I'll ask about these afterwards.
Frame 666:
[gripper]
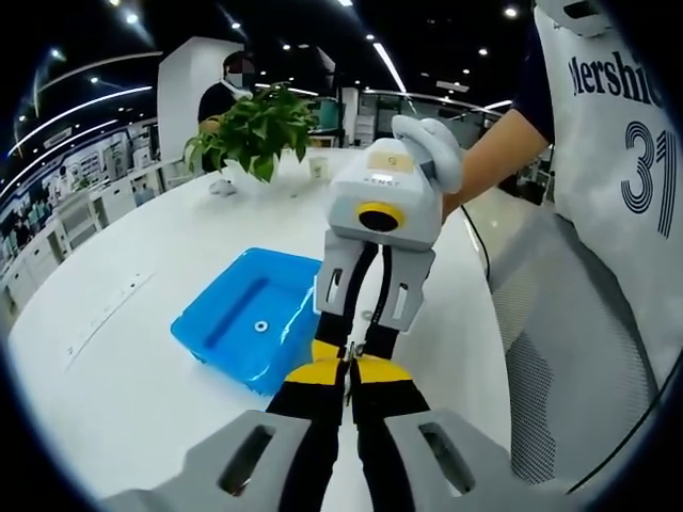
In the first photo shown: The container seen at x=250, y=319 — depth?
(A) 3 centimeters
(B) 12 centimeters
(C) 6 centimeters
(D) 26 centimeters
(D) 26 centimeters
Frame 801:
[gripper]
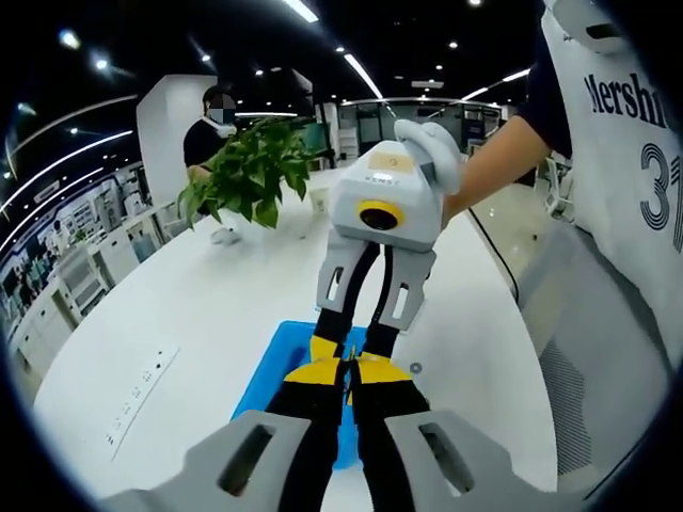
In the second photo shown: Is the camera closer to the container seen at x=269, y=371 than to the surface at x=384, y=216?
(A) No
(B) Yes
(A) No
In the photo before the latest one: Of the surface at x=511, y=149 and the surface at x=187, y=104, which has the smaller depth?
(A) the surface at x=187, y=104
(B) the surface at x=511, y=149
(B) the surface at x=511, y=149
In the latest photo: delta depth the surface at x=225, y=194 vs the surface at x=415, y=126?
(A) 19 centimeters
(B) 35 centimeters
(B) 35 centimeters
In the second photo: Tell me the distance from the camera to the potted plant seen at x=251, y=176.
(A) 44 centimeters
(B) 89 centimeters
(A) 44 centimeters
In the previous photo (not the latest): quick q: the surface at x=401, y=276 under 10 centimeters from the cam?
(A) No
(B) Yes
(A) No
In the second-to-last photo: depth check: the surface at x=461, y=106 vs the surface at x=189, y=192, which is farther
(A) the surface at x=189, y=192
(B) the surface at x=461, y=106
(B) the surface at x=461, y=106
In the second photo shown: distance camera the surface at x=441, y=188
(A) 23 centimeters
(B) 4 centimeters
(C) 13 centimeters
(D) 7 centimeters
(C) 13 centimeters
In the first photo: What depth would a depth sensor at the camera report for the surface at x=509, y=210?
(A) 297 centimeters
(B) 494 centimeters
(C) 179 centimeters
(A) 297 centimeters
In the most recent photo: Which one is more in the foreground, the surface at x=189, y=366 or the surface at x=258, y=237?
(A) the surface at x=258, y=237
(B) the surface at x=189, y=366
(B) the surface at x=189, y=366
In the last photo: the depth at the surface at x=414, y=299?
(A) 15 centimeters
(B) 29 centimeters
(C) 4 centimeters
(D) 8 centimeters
(A) 15 centimeters
